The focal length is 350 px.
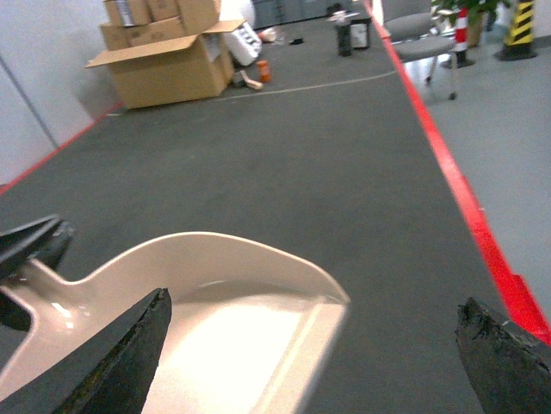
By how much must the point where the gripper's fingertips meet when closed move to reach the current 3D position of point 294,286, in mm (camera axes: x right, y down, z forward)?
(1, 32, 160)

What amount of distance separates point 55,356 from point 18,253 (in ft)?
0.267

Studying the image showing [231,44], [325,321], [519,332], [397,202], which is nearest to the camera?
[519,332]

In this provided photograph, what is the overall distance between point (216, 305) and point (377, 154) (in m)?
0.671

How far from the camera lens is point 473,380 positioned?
0.093 meters

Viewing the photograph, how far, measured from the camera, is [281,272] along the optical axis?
259 millimetres

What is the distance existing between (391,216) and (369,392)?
0.341 m

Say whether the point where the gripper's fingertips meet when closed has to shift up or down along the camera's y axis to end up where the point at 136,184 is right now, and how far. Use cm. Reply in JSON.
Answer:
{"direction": "up", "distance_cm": 10.6}

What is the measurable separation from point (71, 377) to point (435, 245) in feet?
1.914

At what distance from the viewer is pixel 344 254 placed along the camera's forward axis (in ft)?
1.933

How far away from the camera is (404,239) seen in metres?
0.594

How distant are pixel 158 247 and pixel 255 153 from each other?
0.728 metres

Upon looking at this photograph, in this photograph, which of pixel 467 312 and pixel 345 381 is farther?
pixel 345 381

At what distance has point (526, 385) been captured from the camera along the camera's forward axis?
74mm

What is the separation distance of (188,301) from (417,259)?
1.317 ft

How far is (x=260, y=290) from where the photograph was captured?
0.267 m

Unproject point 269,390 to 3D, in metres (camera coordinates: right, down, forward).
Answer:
(-0.007, 0.113, 0.221)

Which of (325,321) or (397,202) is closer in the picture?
(325,321)

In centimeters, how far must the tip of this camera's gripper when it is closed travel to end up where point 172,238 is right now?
18.5

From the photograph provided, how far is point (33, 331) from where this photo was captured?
22.7 cm

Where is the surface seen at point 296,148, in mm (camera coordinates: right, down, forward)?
(42, -178, 942)

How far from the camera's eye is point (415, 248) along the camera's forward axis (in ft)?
1.871

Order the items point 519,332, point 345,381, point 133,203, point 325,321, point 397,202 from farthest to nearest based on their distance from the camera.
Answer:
point 133,203, point 397,202, point 345,381, point 325,321, point 519,332

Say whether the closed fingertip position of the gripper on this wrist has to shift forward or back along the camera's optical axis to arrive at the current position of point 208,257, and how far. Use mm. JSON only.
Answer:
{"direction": "forward", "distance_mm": 168}

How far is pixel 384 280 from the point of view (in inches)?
20.84

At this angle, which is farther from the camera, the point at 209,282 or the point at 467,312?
the point at 209,282

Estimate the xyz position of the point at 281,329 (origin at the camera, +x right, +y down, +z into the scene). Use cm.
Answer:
(0.0, 8.4, 25.0)
